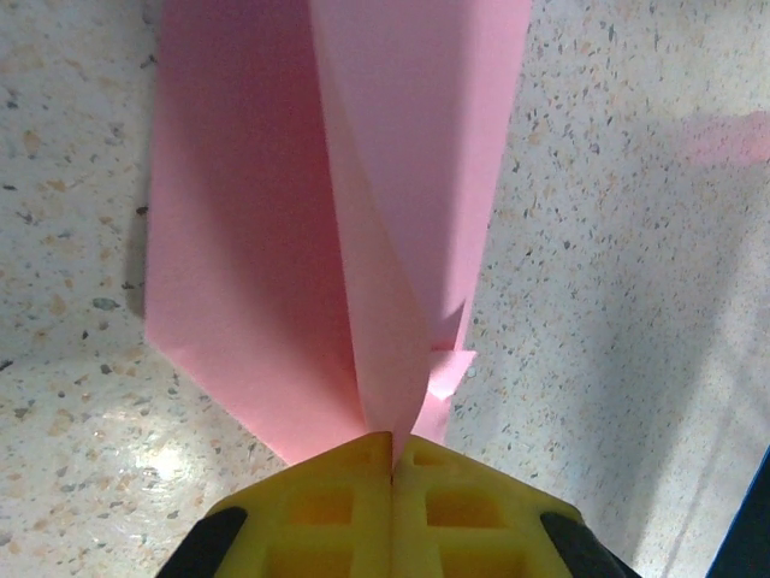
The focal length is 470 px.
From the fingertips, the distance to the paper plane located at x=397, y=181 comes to 7.3 cm.
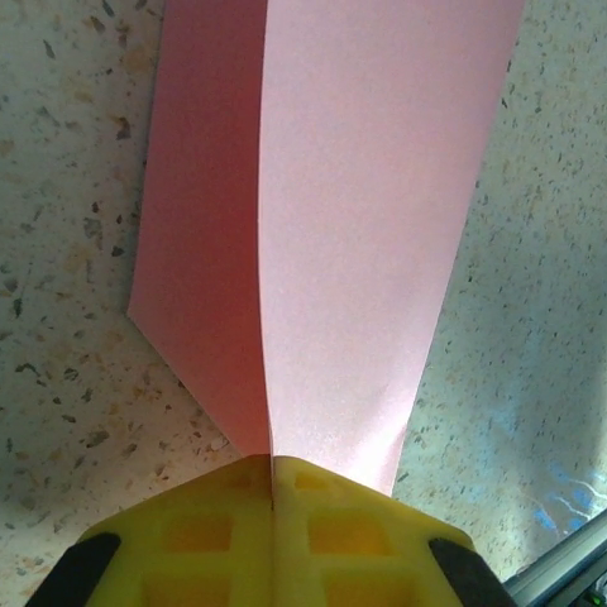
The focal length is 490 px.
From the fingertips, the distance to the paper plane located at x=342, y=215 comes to 6.2 cm.
